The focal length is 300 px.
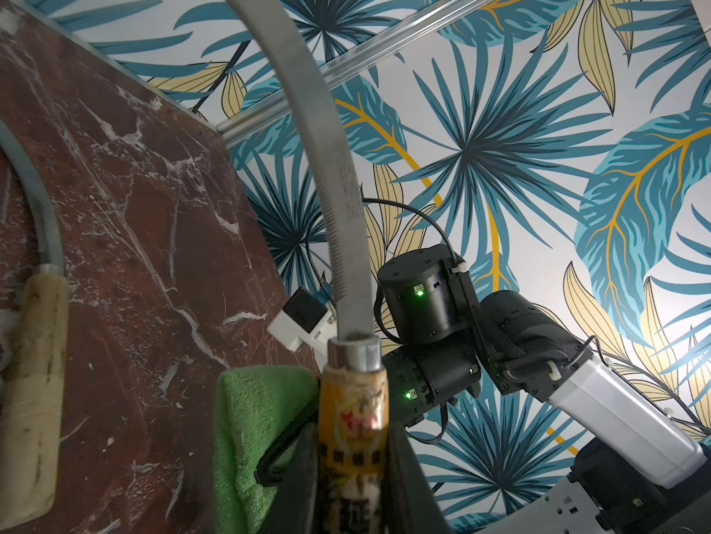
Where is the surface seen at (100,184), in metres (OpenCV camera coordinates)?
(-0.242, -0.073, 0.280)

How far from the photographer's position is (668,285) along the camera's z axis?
0.618 metres

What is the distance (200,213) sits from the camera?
0.426 m

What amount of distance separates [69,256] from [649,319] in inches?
36.70

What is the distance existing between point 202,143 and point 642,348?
95.1 cm

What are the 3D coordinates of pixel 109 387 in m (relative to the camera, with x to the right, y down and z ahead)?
(-0.182, 0.084, 0.220)

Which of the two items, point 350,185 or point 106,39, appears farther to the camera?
point 106,39

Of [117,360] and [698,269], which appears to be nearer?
[117,360]

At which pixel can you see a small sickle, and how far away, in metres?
(354,416), 0.068 metres

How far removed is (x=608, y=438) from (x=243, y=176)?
72.4 centimetres

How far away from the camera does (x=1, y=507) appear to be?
13.7 cm

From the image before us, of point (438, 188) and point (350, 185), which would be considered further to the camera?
point (438, 188)

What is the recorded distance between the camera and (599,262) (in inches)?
24.69

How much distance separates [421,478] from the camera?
0.061m

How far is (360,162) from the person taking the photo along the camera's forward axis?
65.9 centimetres

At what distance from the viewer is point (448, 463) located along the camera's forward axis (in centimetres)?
70.3

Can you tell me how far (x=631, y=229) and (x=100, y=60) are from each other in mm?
917

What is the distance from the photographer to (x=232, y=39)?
0.468m
